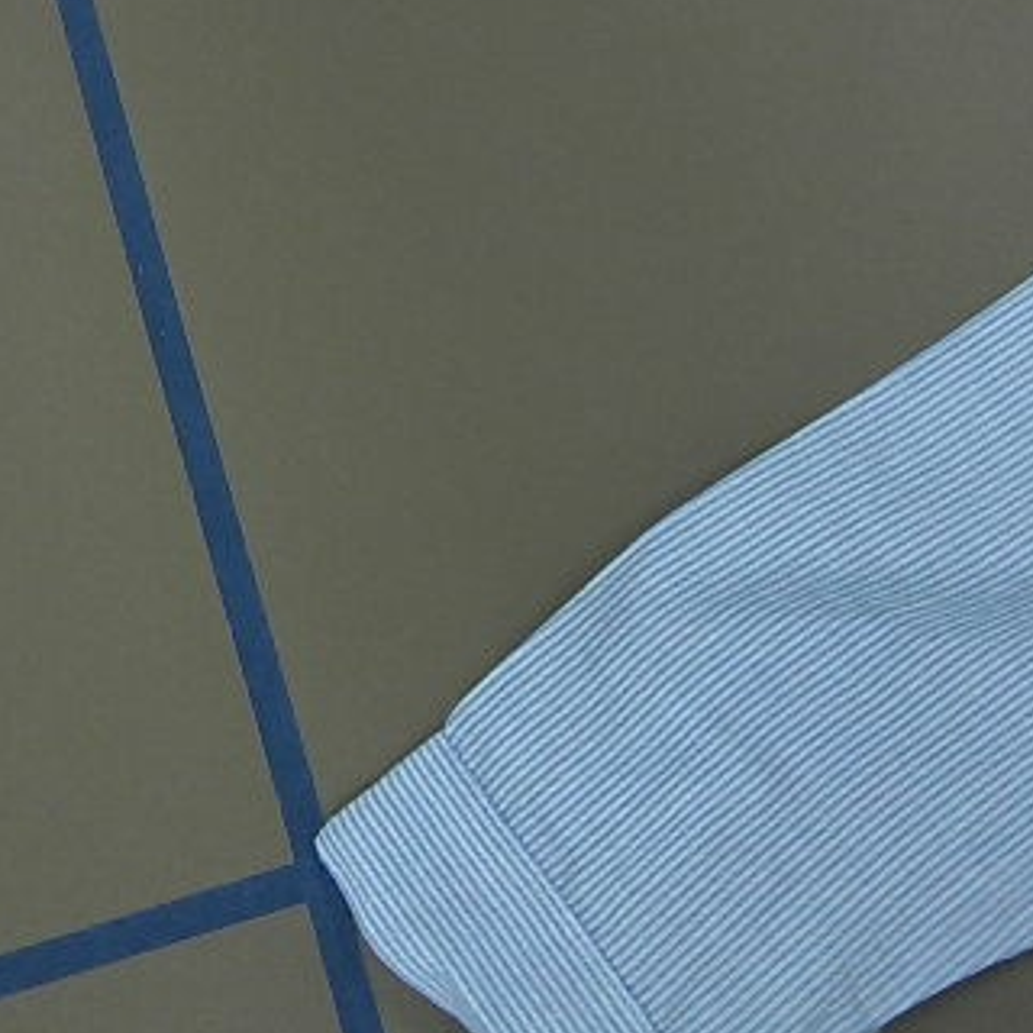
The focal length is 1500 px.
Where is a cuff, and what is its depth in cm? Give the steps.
Pixel: (440, 882)
Edges: (457, 1015), (577, 922)
Apparent span = √((577 - 457)² + (1015 - 922)²) = 152 px
True span ≈ 3.6 cm
Depth = focal length × true span / apparent span = 1500 × 3.6 / 152 = 35.5 cm
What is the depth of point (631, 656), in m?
0.383
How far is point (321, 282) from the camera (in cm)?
40.5
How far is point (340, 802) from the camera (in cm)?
38.3
